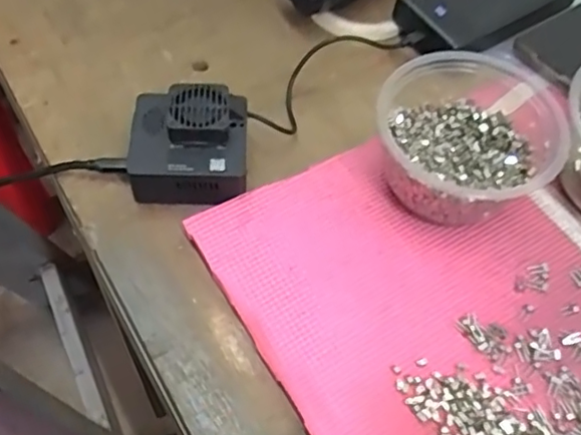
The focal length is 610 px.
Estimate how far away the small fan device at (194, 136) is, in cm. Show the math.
Edge pixels: (186, 82), (186, 204)
Physical size: about 8.3 cm
Size in pixels = 204 - 82 = 122 px
Depth = focal length * physical size / size in pixels = 610 * 8.3 / 122 = 41.5 cm
